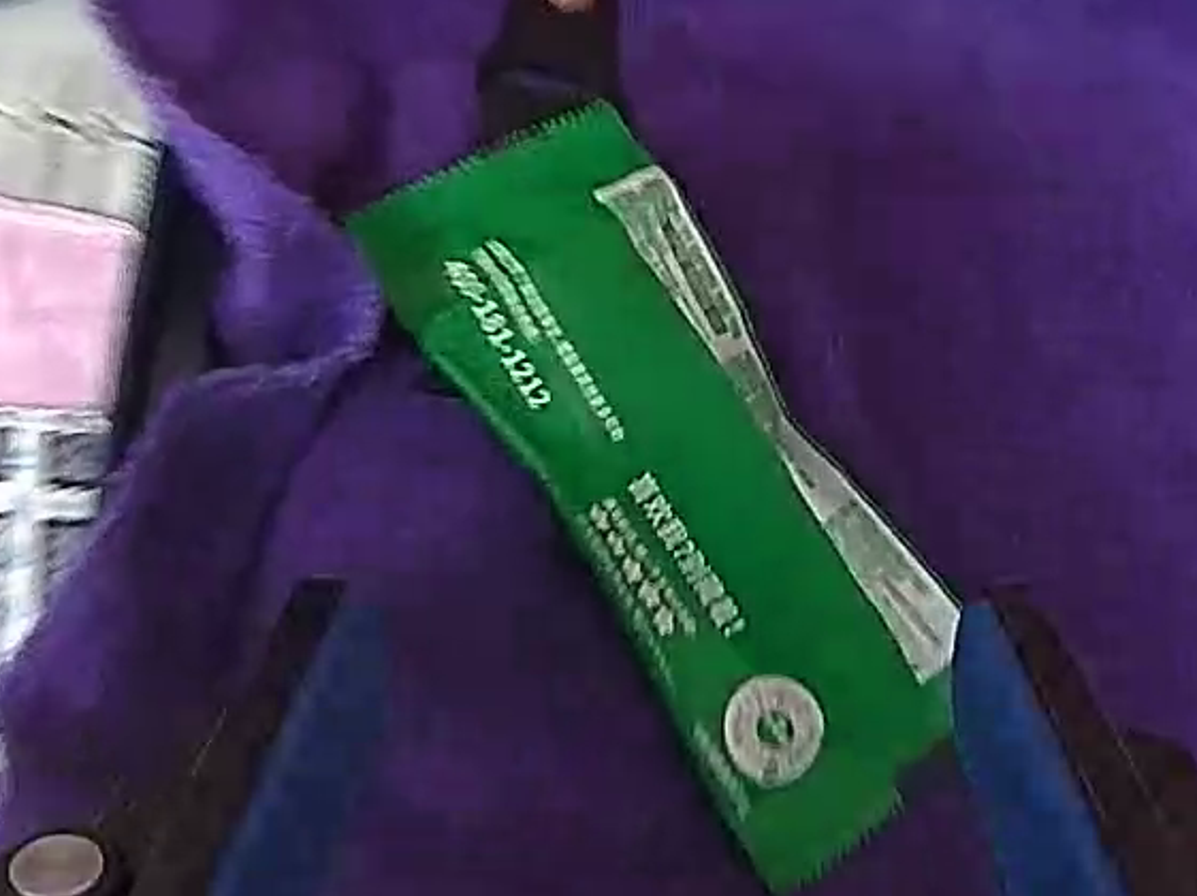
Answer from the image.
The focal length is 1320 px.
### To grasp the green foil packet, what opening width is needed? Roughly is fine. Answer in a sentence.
The real-world width of the green foil packet is close to 0.04 m.

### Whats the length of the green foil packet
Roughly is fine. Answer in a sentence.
The longest side of the green foil packet is approximately 0.13 m.

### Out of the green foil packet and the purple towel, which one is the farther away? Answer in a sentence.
Between the green foil packet and the purple towel, the more distant from the lens is the purple towel.

